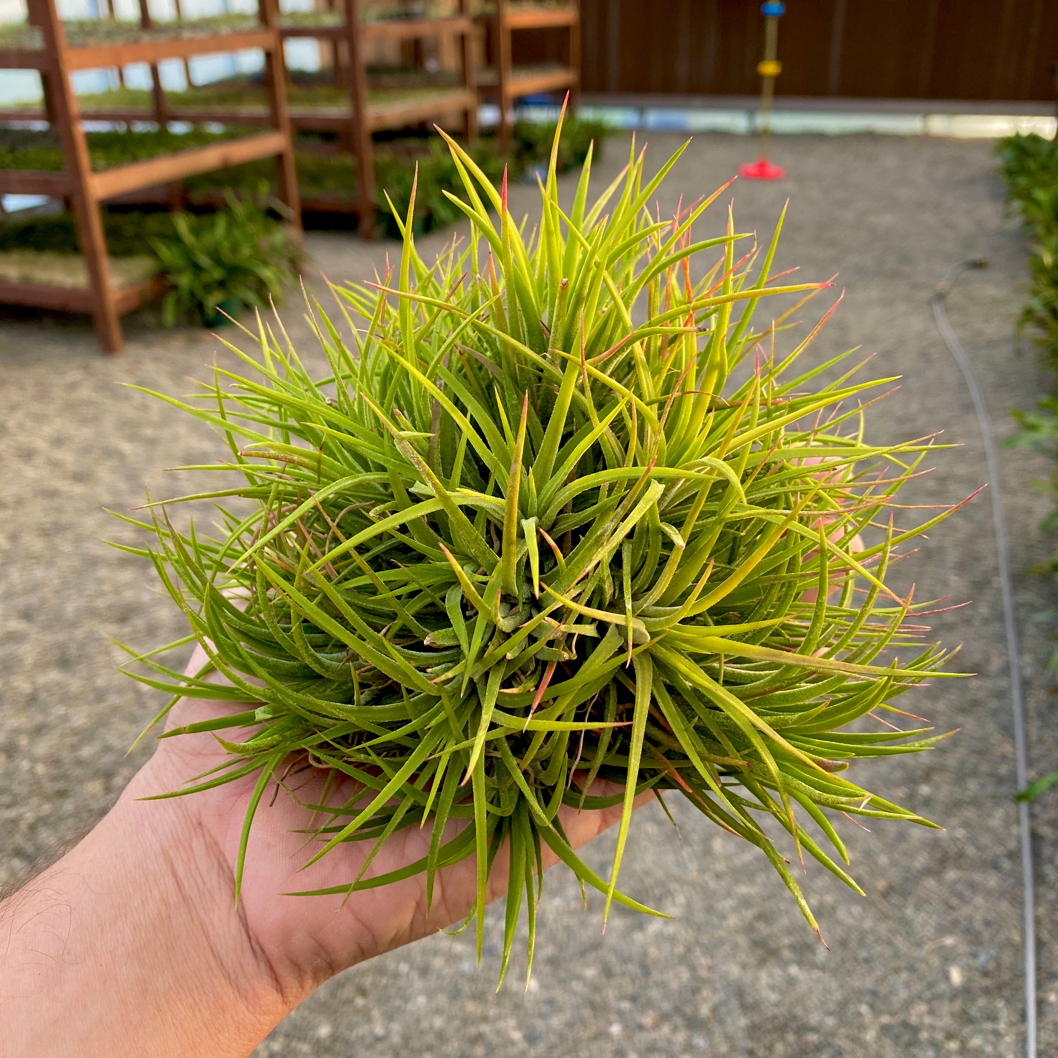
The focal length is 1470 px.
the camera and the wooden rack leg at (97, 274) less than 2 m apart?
Nope.
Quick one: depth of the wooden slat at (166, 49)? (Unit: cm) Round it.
Around 425 cm.
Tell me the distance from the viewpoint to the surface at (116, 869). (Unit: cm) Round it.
That's 215 cm.
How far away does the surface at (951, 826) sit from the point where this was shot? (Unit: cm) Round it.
Roughly 292 cm from the viewpoint.
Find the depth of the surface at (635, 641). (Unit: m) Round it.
I'd estimate 1.98 m.
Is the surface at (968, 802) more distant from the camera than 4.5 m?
Nope.
